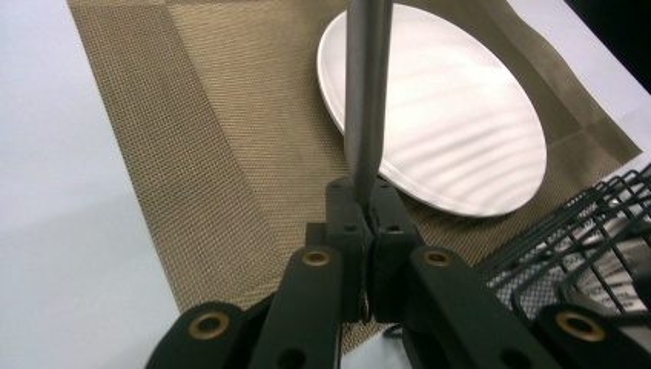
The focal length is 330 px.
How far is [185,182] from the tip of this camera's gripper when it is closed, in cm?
10.9

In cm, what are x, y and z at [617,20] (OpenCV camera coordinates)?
(45.1, -25.0, 50.8)

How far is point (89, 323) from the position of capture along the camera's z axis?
0.14 meters

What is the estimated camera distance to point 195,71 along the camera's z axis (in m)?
0.21

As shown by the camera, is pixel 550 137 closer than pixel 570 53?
Yes

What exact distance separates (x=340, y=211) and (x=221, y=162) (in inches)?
4.83

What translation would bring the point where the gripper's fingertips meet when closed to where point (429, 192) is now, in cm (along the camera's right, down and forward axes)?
(5.6, -0.1, 10.0)

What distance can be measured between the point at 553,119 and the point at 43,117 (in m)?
0.41

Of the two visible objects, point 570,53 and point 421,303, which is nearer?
point 421,303

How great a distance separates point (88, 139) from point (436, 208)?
20.1 cm

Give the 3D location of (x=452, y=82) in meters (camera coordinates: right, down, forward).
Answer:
(0.113, -0.089, 0.292)

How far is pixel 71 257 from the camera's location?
147 mm

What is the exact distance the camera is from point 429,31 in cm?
30.5

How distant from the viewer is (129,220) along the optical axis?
0.530ft

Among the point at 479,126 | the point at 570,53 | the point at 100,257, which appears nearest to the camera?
the point at 100,257

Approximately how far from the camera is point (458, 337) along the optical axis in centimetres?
5.2

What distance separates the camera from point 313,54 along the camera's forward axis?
10.16 inches

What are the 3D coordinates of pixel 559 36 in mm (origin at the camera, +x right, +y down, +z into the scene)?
(308, -193, 431)

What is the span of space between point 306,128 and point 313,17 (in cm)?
11.7

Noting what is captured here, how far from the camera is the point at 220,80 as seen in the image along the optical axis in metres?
0.22

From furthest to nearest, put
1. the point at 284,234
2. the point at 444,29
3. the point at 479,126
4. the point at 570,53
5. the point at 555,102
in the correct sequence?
the point at 570,53
the point at 555,102
the point at 444,29
the point at 479,126
the point at 284,234

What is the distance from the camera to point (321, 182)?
20.8 cm

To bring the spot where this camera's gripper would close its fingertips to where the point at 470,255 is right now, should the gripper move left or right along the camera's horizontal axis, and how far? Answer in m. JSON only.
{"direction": "right", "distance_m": 0.087}

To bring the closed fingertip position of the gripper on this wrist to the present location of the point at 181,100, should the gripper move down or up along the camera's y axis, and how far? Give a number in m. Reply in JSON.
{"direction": "up", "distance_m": 0.057}

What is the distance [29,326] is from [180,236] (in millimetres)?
65

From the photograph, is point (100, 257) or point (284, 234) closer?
point (100, 257)

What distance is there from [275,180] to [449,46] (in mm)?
221
